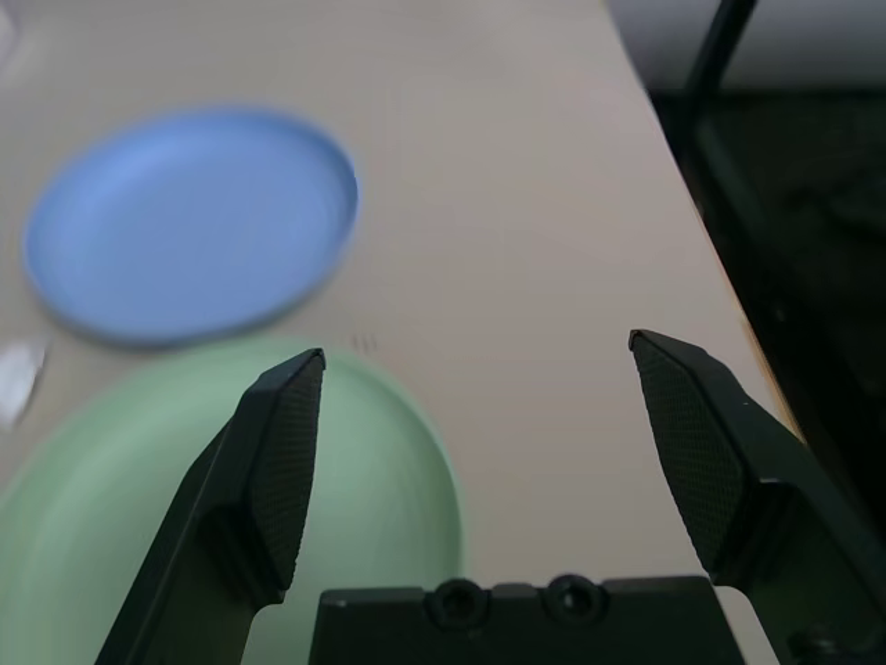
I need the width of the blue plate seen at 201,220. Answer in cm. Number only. 19.4
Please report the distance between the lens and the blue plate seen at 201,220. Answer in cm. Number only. 34.4
